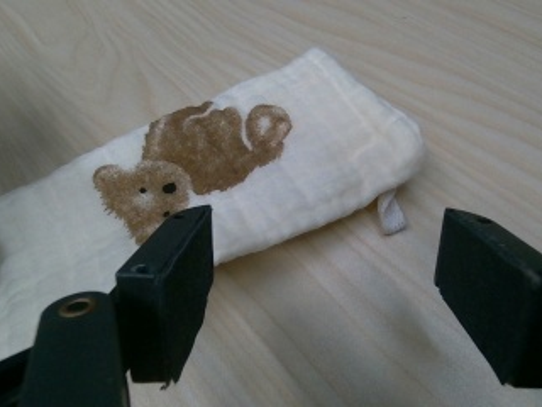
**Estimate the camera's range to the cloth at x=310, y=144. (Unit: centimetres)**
14.8 cm.

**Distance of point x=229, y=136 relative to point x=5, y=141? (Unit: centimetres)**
11.3 cm.

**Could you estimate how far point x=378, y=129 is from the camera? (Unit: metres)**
0.146 m.

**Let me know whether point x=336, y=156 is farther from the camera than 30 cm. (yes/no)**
No.

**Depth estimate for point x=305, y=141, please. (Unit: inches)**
5.9 in.

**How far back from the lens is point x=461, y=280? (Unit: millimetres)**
82 mm.

